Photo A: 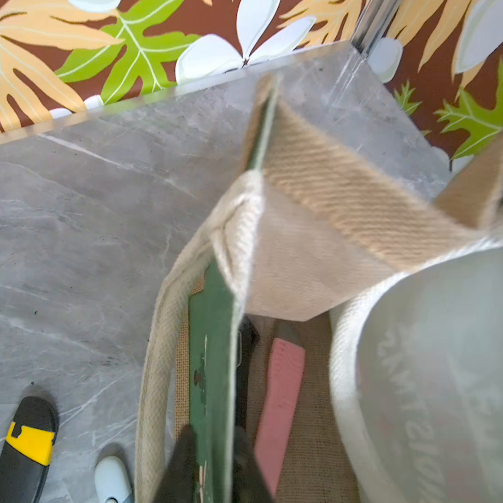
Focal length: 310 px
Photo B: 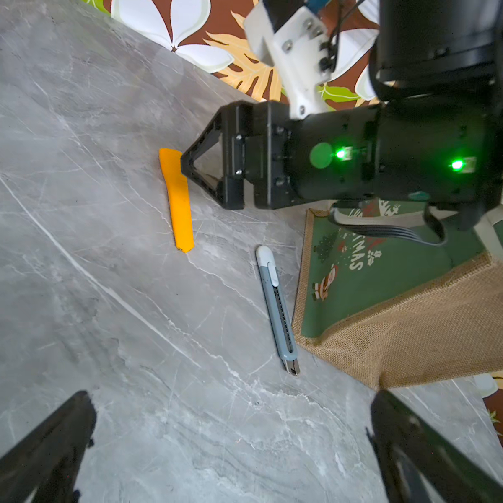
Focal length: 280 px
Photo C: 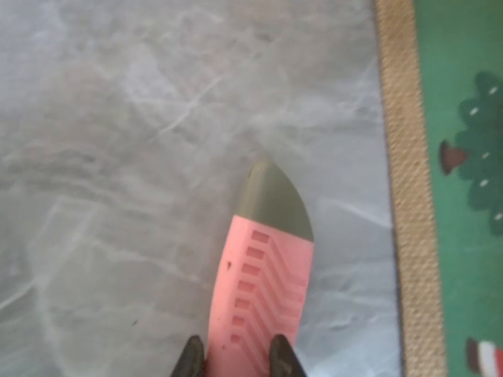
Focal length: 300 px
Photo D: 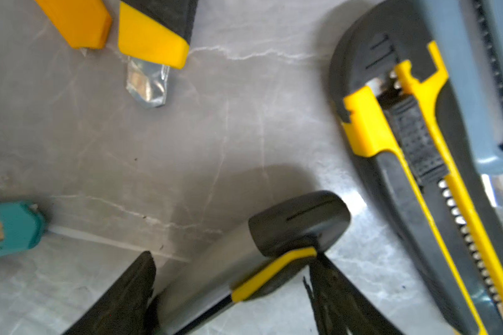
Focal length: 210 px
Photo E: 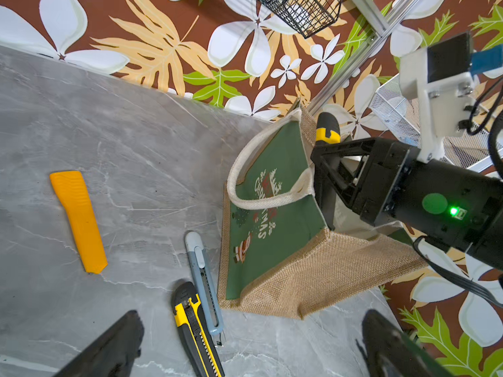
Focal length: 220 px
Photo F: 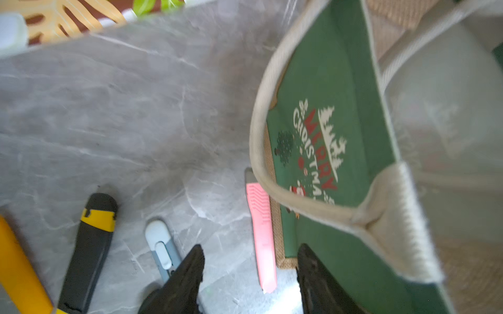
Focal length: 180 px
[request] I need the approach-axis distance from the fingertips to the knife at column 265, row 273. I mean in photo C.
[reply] Roughly 0.4 in.
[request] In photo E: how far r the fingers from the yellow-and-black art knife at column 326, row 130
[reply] Approximately 9.0 in.
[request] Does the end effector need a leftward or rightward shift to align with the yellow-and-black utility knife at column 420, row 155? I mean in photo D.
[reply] The yellow-and-black utility knife at column 420, row 155? right.
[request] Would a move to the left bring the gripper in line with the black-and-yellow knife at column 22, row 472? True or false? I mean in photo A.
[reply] true
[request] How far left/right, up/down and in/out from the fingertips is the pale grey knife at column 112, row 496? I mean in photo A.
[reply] Estimate: 3.1 in to the left, 7.2 in down and 3.4 in forward.
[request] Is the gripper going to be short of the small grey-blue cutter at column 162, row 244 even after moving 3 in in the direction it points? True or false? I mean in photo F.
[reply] true
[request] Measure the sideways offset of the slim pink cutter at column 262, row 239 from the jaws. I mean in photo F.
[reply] 0.7 in to the right to line up with the slim pink cutter at column 262, row 239.
